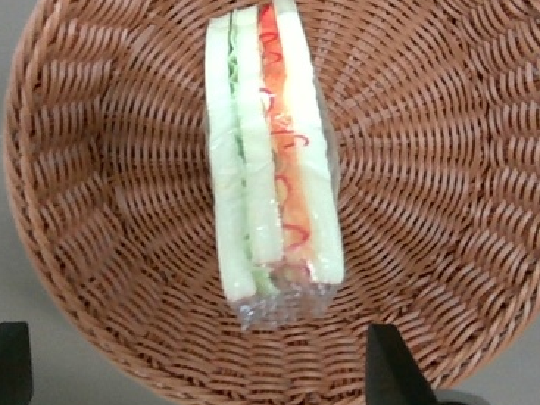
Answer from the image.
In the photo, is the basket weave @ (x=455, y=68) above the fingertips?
yes

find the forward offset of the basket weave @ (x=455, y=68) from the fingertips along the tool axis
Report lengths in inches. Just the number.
6.3

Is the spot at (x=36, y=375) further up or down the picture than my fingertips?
down

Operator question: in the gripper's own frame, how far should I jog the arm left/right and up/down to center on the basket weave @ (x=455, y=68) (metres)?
0.127 right and 0.071 up

